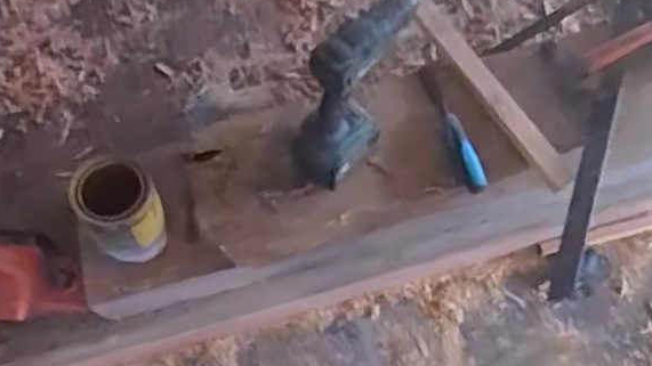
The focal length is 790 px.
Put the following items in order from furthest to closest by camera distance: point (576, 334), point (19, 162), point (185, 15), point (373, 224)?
1. point (185, 15)
2. point (19, 162)
3. point (576, 334)
4. point (373, 224)

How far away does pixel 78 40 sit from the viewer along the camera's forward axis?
1628 millimetres

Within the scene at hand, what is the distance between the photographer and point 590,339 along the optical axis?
137.8 cm

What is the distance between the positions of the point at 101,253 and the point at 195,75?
2.010ft

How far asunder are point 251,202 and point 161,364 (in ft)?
1.326

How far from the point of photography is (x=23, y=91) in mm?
1592

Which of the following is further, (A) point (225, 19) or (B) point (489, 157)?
(A) point (225, 19)

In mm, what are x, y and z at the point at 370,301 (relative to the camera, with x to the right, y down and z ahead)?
(79, 210, 1390)

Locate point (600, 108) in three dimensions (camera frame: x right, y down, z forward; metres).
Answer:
(0.404, -0.109, 1.171)

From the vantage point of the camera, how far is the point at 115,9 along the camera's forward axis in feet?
5.615

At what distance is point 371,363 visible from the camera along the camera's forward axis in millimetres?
1356

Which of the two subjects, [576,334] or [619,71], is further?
[576,334]

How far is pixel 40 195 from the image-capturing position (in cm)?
146.2

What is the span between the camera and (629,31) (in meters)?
1.175

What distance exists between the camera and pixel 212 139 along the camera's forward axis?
3.892 feet

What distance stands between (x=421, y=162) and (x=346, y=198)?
12.1 cm

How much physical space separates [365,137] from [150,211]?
1.000ft

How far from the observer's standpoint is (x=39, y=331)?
116.4 cm

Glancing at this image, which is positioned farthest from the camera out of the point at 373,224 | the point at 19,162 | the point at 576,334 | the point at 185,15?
the point at 185,15

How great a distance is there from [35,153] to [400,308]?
2.515 feet

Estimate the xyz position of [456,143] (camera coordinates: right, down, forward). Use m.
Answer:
(0.186, -0.056, 1.134)

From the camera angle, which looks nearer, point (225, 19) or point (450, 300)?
point (450, 300)

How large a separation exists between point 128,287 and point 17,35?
79.9cm
